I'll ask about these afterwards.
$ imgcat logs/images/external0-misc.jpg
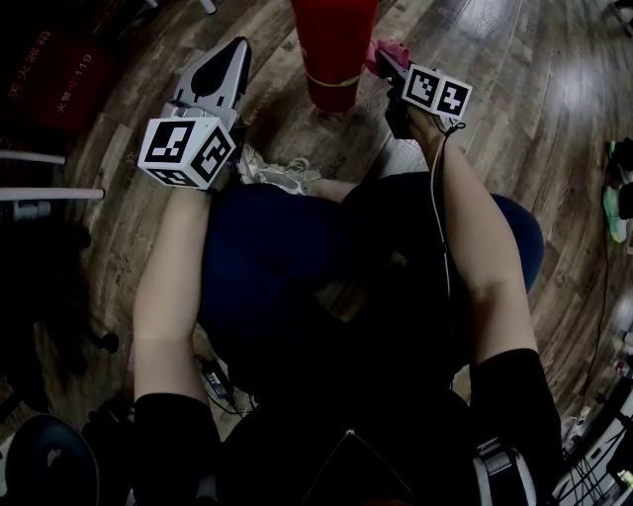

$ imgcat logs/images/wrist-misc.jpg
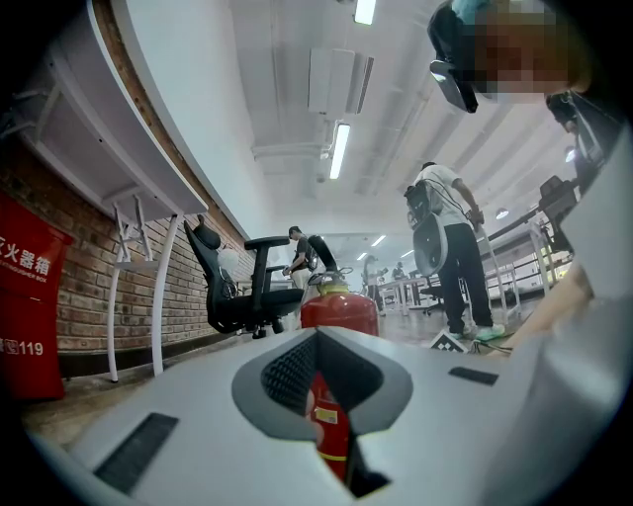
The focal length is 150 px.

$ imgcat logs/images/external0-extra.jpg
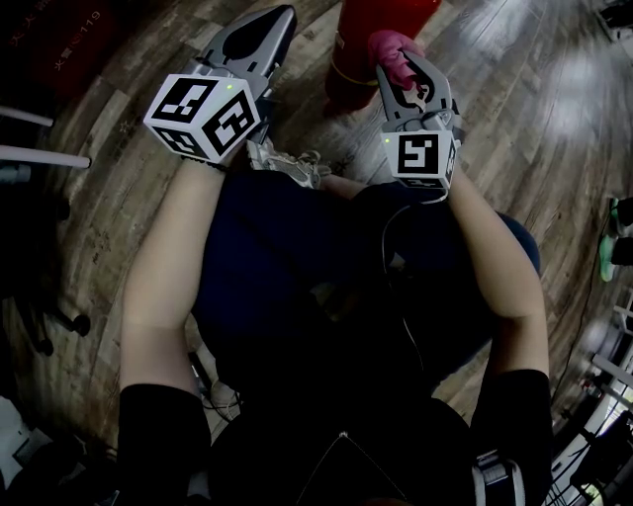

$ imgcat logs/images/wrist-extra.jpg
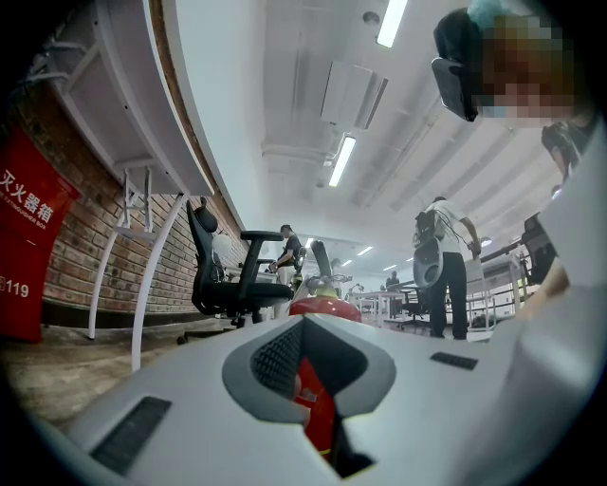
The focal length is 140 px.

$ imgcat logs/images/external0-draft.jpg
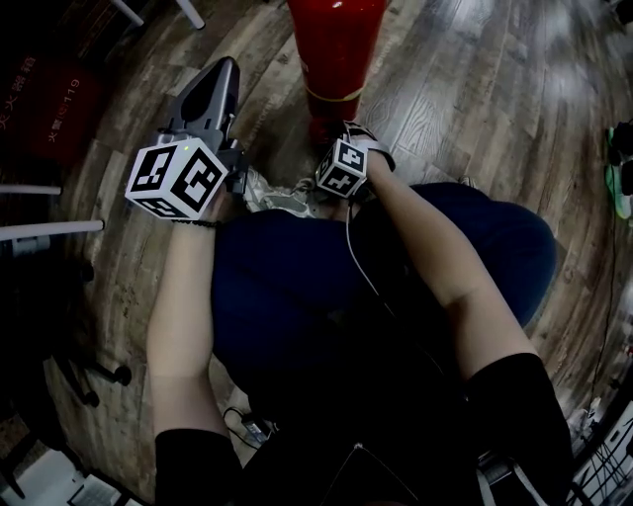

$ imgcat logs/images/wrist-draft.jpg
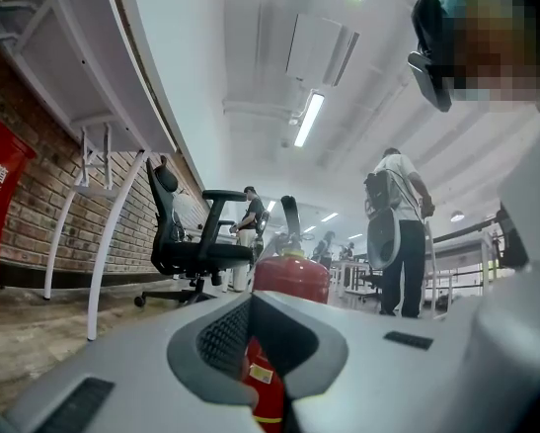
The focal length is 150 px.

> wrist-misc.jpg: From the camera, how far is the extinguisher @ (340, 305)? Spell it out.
twenty centimetres
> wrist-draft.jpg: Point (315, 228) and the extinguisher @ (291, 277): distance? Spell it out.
four hundred seventy-four centimetres
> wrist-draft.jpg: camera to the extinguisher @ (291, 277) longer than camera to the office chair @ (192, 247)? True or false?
false
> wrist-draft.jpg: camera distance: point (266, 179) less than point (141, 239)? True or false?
false
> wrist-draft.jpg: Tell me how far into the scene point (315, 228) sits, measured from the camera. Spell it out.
four hundred seventy-one centimetres
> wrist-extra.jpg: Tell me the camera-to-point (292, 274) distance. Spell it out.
two hundred thirteen centimetres
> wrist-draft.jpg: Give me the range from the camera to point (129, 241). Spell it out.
eighty-four centimetres
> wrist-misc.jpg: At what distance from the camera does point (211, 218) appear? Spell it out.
one hundred thirty centimetres
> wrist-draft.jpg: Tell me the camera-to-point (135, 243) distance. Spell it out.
ninety-one centimetres
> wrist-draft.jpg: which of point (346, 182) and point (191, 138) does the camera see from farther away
point (346, 182)
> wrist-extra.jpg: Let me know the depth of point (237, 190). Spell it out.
one hundred sixty-three centimetres
